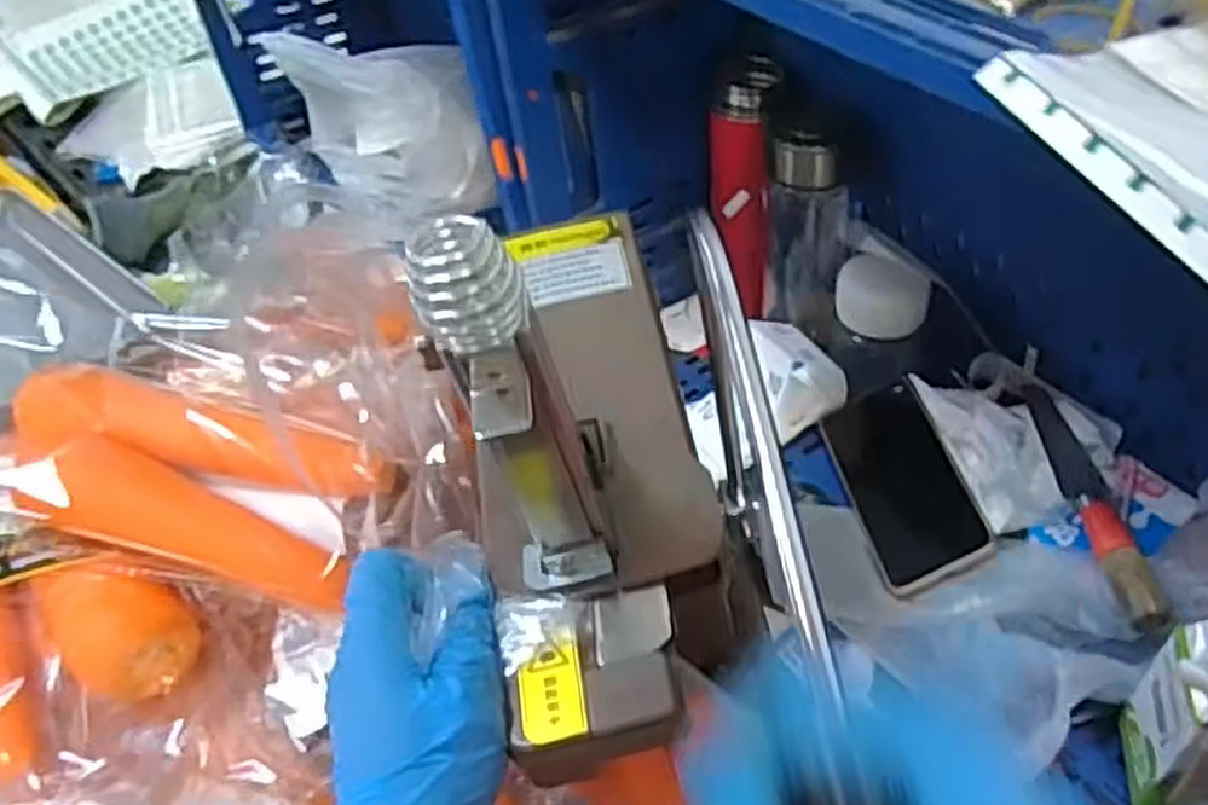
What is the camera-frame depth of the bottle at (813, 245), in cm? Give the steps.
Opposite edges: (813, 128), (806, 333)
Actual span across the view ≈ 15.5 cm
Span in the image = √((813 - 806)² + (333 - 128)²) = 205 px
Focal length ≈ 960 px
Distance = focal length · actual span / span in the image = 960 · 15.5 / 205 = 72.6 cm
